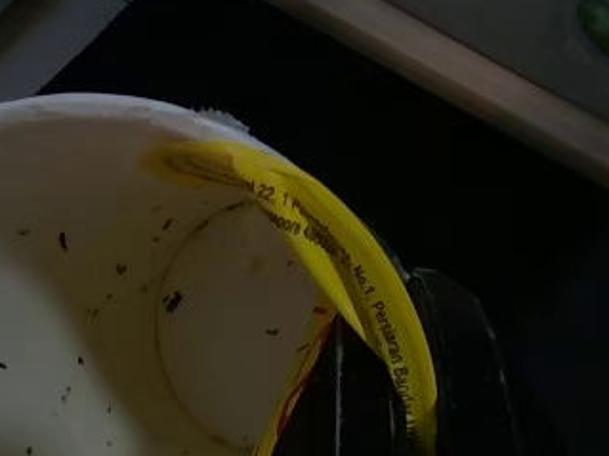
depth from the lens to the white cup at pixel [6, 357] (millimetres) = 124
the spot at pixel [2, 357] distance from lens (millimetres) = 123
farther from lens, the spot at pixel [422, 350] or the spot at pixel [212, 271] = spot at pixel [212, 271]
